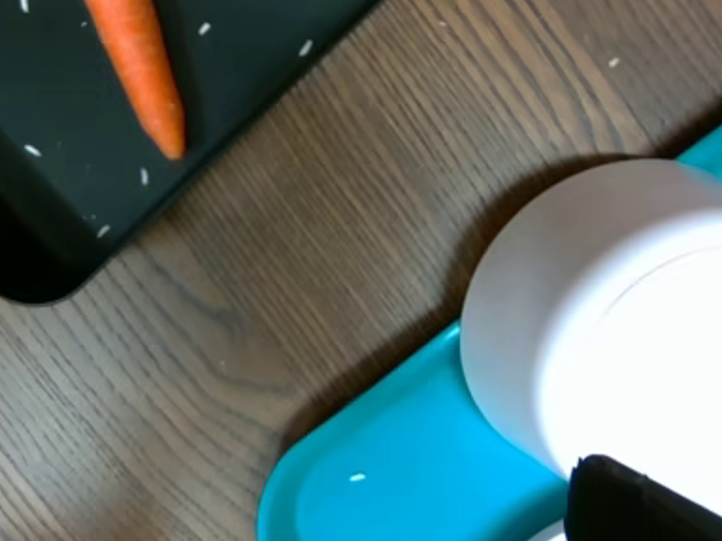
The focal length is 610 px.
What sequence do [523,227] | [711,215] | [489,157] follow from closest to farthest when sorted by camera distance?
[711,215] → [523,227] → [489,157]

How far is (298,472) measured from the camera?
0.24 m

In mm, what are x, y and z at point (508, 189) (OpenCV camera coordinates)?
(54, -30, 237)

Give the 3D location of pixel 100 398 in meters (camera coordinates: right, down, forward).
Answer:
(-0.108, 0.053, 0.242)

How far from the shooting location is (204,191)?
0.759 ft

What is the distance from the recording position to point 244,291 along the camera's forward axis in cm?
23.8

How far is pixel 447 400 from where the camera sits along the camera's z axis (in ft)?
0.81

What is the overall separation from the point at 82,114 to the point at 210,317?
0.09 metres

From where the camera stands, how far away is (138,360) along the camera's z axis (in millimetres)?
241

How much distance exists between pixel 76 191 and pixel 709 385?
22.0cm

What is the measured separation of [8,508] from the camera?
0.814 ft

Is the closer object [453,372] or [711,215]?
[711,215]

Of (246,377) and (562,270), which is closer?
(562,270)

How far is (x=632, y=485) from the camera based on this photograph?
8.7 cm

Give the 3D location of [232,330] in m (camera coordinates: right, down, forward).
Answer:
(-0.052, 0.024, 0.240)

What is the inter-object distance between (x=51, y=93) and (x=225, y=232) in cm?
8.5

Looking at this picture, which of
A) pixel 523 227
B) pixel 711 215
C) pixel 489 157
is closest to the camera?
pixel 711 215

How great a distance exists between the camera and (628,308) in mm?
179

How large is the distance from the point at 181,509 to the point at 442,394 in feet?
0.39

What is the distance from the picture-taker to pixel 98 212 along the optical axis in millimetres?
227

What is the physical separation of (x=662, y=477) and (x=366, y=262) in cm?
11.7

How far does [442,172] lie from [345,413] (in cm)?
9.7

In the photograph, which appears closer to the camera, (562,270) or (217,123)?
(562,270)
